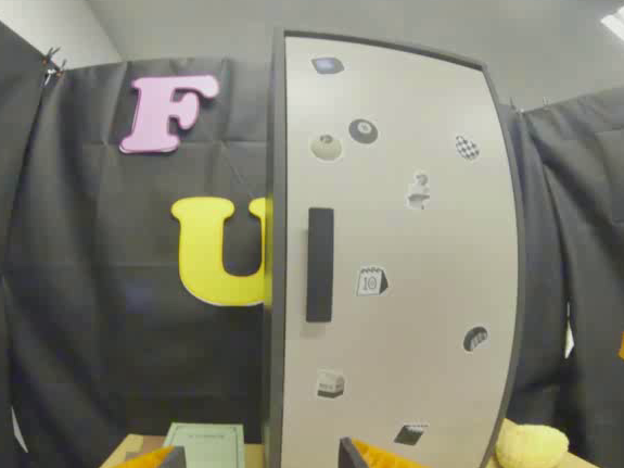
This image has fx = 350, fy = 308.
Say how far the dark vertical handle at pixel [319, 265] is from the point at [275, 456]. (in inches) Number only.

12.3

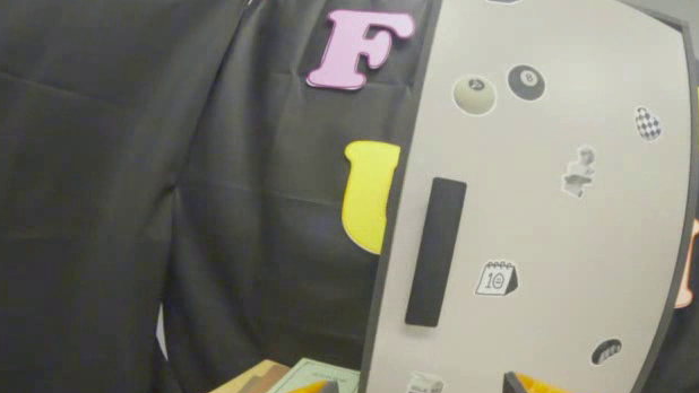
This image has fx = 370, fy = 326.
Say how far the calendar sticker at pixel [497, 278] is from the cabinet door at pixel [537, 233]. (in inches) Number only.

3.1

